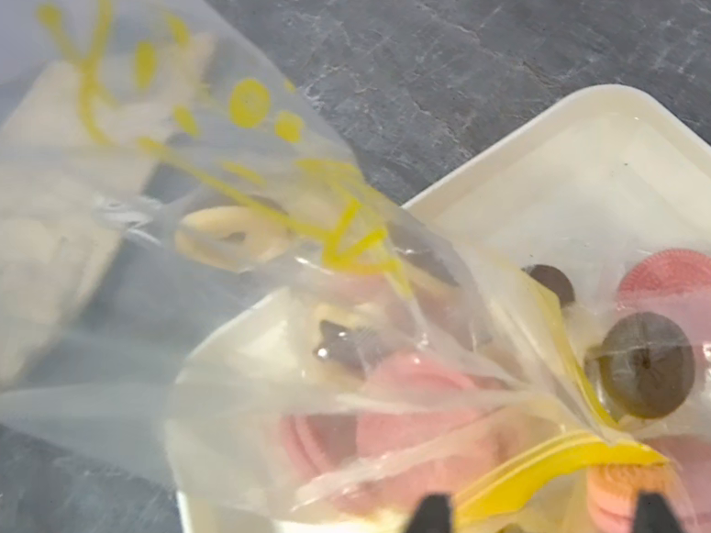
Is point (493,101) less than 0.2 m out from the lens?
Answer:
nope
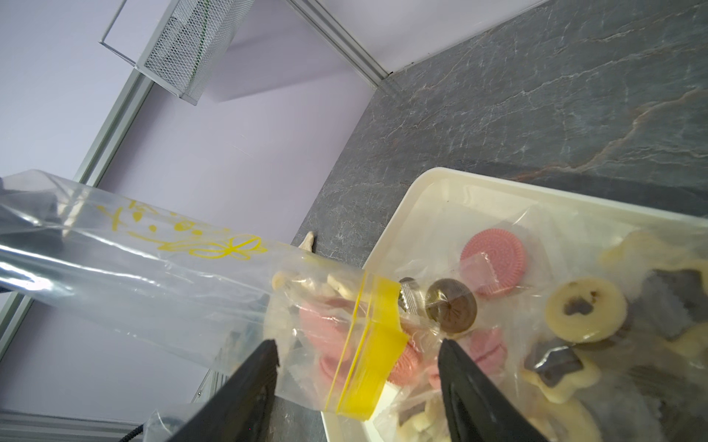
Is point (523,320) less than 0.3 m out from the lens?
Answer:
yep
